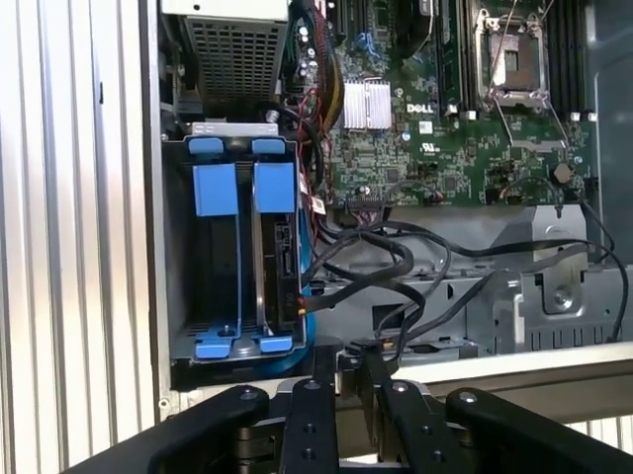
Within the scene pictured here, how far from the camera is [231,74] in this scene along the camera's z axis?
0.838 feet

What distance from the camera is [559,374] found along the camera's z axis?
22.2 centimetres

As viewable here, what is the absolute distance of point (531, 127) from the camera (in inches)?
15.49

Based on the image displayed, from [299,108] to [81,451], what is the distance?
0.337m

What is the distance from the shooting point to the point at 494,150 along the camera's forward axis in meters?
0.386

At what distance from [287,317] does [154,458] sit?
0.428 feet

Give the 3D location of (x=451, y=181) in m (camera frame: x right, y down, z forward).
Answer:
(0.130, -0.059, 0.375)

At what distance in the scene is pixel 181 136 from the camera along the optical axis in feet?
0.714

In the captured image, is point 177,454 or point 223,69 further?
point 223,69

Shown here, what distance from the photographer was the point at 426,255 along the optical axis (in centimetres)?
38.0

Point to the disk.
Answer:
(283, 256)

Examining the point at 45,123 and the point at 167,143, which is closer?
the point at 167,143

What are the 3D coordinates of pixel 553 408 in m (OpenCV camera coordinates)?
(0.136, 0.095, 0.221)

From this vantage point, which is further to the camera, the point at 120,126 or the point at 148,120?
the point at 120,126

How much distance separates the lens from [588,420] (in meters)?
0.228

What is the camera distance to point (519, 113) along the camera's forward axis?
0.391 meters

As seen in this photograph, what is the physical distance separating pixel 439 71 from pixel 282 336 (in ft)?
0.985

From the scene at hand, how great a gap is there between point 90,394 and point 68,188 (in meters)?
0.175
